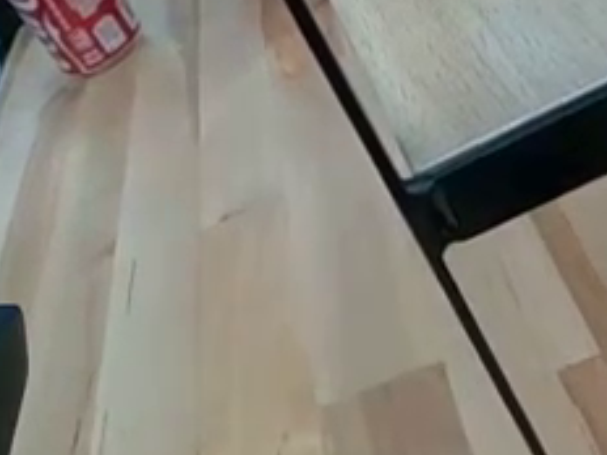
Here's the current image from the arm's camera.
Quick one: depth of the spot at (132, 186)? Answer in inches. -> 16.4
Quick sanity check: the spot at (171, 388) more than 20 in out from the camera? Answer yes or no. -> No
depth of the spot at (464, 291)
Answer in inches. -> 11.0
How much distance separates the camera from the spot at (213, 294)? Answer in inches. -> 13.1
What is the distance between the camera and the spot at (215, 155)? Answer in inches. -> 15.9
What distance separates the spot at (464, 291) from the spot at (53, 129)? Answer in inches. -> 12.3
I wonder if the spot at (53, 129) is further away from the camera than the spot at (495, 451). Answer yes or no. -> Yes
